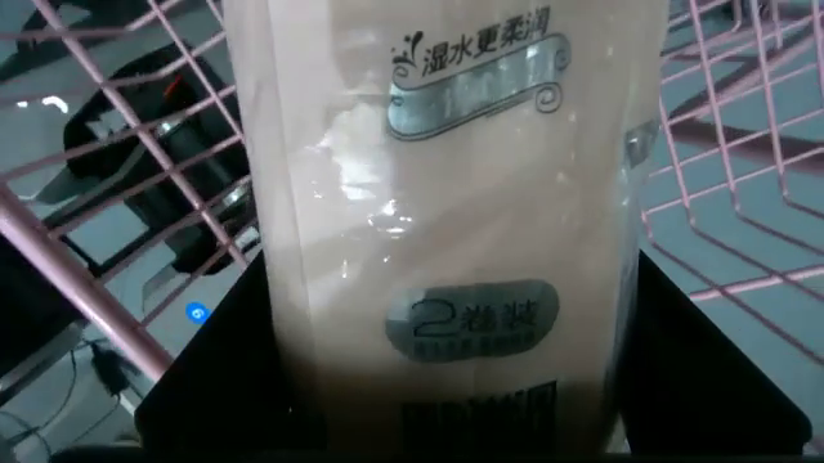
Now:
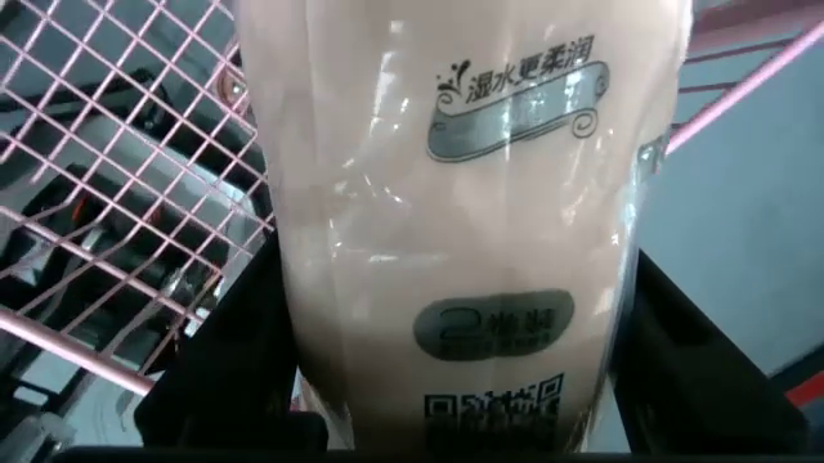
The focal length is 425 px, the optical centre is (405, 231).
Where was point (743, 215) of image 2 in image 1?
out of view
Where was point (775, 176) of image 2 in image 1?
out of view
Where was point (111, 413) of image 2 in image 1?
[138, 292]
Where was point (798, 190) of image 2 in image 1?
out of view
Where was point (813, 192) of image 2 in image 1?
out of view
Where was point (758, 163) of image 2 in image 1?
out of view
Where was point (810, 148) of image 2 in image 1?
out of view
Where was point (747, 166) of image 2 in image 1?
out of view
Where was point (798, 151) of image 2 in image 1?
out of view
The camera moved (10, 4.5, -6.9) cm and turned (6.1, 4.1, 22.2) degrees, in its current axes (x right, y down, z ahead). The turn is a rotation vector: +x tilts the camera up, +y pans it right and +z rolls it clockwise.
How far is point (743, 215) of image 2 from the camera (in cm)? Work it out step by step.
Match in image 1: out of view, so can't triangulate
Depth ≈ 102.5 cm
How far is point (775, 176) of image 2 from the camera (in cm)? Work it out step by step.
Match in image 1: out of view, so can't triangulate
Depth ≈ 99.4 cm
